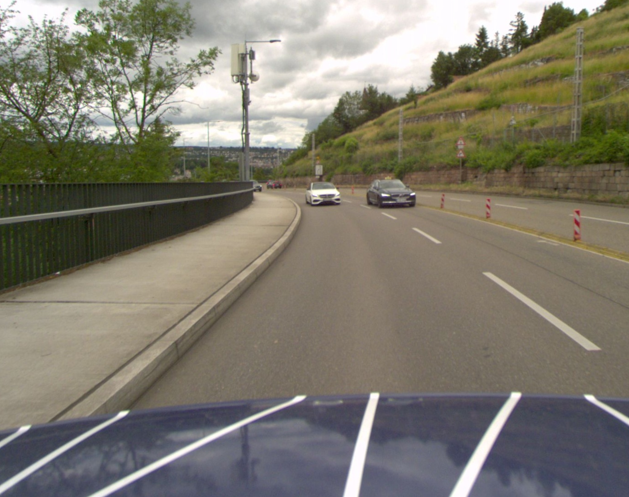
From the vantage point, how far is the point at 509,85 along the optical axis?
4584 cm

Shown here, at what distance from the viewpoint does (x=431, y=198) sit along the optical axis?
25819mm

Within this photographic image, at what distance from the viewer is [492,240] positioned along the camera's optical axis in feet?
31.8

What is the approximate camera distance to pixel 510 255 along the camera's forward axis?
7896 mm

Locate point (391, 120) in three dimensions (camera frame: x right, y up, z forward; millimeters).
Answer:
(12273, 19754, 61931)

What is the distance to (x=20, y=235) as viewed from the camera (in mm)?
6033

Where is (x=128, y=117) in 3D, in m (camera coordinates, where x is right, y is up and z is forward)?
(-5.28, 3.86, 12.67)

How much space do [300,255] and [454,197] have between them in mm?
19297

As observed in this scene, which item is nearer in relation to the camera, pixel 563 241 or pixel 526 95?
pixel 563 241

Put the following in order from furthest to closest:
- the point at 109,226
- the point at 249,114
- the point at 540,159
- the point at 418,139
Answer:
the point at 418,139 → the point at 249,114 → the point at 540,159 → the point at 109,226

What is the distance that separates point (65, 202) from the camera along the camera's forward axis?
6795 mm

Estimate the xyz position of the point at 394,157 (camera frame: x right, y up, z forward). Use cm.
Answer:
(978, 1071, 4793)

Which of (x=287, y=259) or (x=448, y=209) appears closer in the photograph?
(x=287, y=259)

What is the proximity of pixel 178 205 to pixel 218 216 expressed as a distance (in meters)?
4.38

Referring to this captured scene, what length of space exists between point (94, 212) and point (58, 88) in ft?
16.3

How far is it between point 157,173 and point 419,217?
9062mm

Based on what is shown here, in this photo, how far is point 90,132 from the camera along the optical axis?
1052 cm

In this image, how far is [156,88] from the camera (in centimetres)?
1229

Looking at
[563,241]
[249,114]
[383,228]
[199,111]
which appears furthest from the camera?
[249,114]

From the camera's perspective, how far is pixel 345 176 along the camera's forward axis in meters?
59.5

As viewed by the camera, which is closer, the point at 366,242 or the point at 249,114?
the point at 366,242

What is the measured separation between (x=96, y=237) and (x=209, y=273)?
198 centimetres

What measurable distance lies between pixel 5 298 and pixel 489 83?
183 feet
